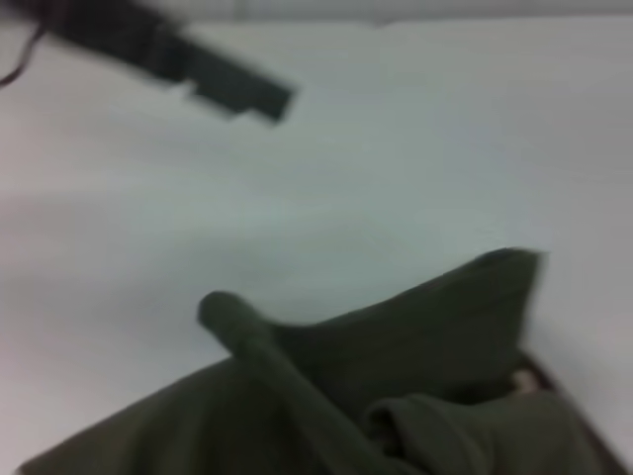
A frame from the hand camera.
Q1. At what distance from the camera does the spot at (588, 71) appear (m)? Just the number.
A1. 0.703

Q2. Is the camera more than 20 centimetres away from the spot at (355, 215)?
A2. Yes.

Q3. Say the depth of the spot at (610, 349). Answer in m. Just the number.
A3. 0.370

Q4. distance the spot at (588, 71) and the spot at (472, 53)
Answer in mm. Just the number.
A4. 137

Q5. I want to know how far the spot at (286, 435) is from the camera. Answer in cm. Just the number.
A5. 27.1

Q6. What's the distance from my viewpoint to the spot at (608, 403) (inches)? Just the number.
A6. 13.3

